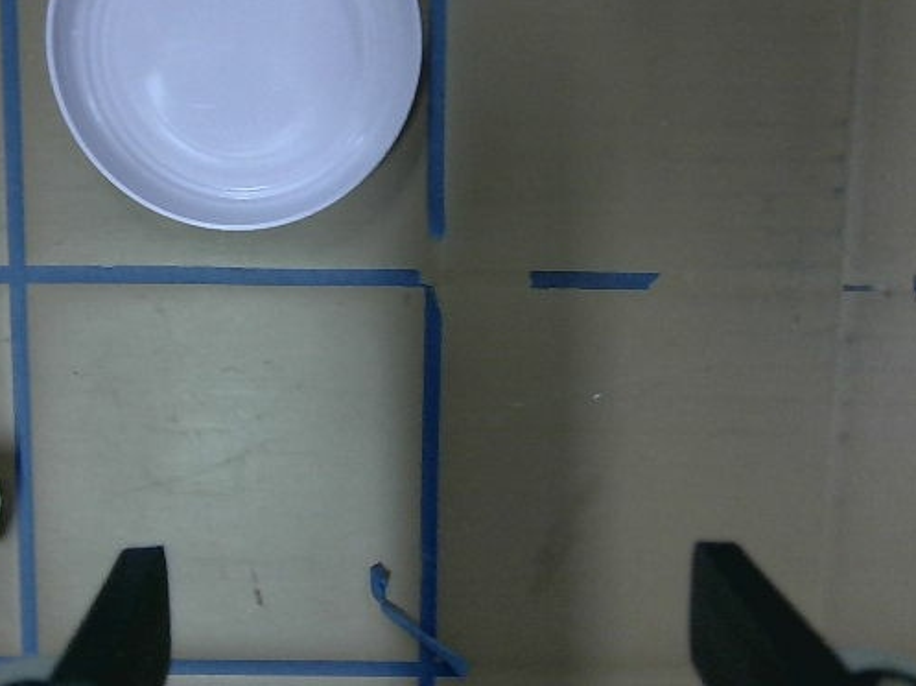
In the wrist-mounted camera's picture, how far above or below the tool's aim does the plate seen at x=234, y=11 appear? Up 6.1 in
My fingers vs the plate: how far apart, left to right? Left 3.4 in
In the direction the gripper is pointing, how far off is the plate? 13.0 in
